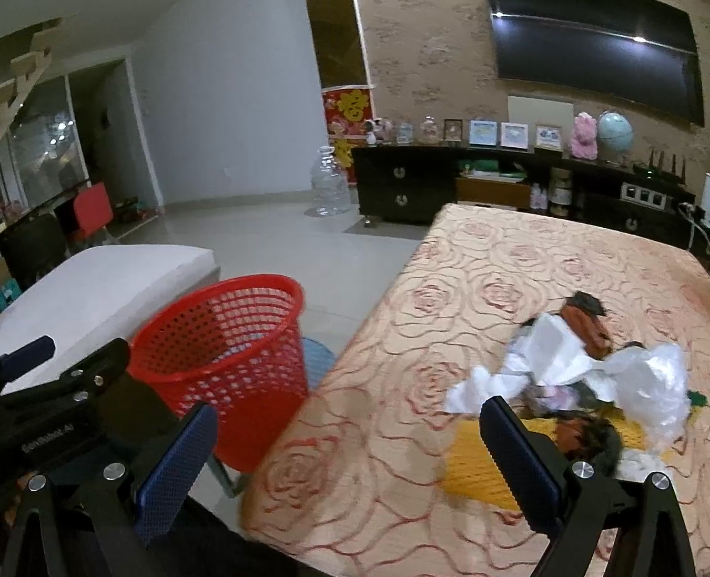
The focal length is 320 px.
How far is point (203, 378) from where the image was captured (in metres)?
0.23

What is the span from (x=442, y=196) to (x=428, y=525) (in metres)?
1.47

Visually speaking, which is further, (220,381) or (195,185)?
(195,185)

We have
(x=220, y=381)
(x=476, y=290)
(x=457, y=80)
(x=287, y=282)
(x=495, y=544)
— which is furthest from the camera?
(x=457, y=80)

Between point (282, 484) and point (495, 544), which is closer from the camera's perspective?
point (495, 544)

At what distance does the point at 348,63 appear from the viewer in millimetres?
1656

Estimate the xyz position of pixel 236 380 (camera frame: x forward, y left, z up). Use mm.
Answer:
(255, 100, -76)

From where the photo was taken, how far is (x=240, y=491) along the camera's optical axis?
1.864 feet

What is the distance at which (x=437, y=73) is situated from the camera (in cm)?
149.8

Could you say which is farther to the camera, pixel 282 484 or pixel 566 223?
pixel 566 223

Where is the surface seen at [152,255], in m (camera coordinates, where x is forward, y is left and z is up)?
(0.646, 0.466, 0.085)

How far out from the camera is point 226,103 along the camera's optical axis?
2.19 metres

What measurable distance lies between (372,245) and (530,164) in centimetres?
87.5

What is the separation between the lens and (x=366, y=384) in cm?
30.6

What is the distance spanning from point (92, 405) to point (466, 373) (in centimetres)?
30.2

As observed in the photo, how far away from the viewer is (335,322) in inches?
42.94

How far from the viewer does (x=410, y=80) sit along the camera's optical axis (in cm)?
158.6

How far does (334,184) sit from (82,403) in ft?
6.54

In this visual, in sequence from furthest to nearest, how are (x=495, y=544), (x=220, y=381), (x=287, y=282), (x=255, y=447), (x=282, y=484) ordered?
(x=287, y=282) → (x=255, y=447) → (x=220, y=381) → (x=282, y=484) → (x=495, y=544)

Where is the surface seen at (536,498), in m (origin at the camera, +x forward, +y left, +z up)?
(0.061, -0.048, -0.053)

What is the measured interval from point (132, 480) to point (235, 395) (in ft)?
0.71

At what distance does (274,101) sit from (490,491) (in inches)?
97.39

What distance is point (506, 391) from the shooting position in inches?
8.90
